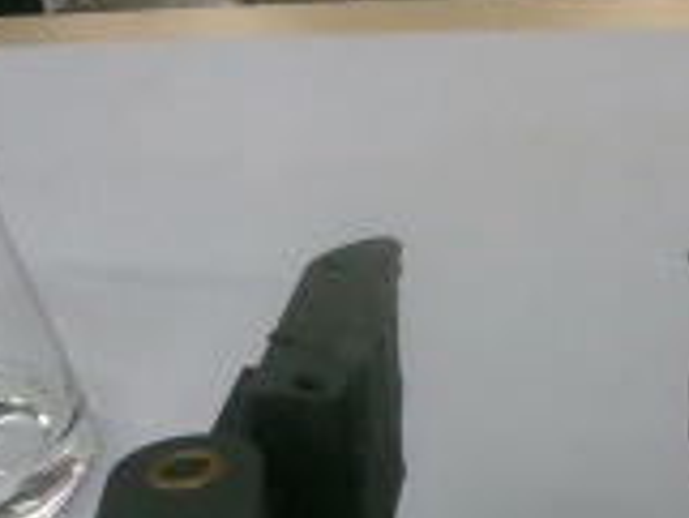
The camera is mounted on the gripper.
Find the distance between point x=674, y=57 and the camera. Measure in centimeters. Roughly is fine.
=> Estimated at 35 cm.
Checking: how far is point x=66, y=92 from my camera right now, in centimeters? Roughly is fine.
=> Roughly 44 cm from the viewpoint.
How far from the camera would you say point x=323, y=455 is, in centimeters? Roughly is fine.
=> 8 cm or so.
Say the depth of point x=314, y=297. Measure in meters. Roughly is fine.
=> Estimated at 0.09 m.
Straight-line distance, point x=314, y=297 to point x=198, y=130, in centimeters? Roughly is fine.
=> Roughly 31 cm in a straight line.
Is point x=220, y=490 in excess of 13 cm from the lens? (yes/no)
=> No
